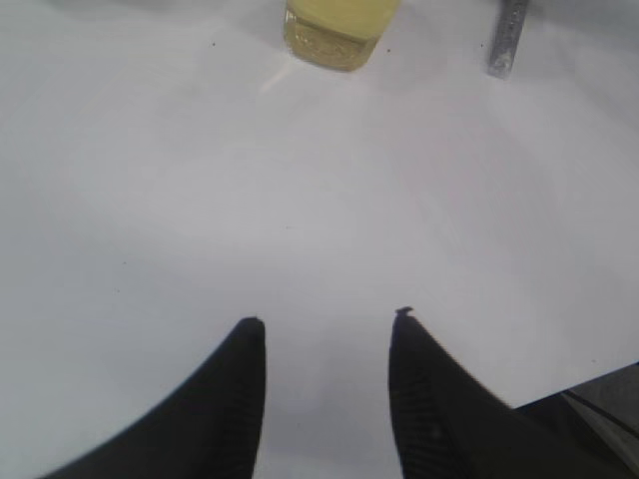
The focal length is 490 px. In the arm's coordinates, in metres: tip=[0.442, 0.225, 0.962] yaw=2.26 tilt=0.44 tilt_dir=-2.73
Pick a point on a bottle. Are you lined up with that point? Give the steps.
Bottle: pixel (333, 34)
Spot straight below the gripper: (284, 290)
Gap right in the picture: about 0.024 m
Gap up in the picture: about 0.152 m
Picture right, in the arm's axes = (cos(yaw), sin(yaw)) = (cos(2.26), sin(2.26)) = (-0.636, 0.772)
Picture up, in the arm's axes = (-sin(yaw), cos(yaw)) = (-0.772, -0.636)
Move = gap right * picture right + gap up * picture up = 0.024 * (-0.636, 0.772) + 0.152 * (-0.772, -0.636) = (-0.133, -0.078) m
Target = tip + move = (0.442, 0.225) + (-0.133, -0.078) = (0.309, 0.147) m
Length of the move = sqrt((-0.133)^2 + (-0.078)^2) = 0.154 m
Lined up (within 0.02 m)? 0.154 >= 0.02, so no
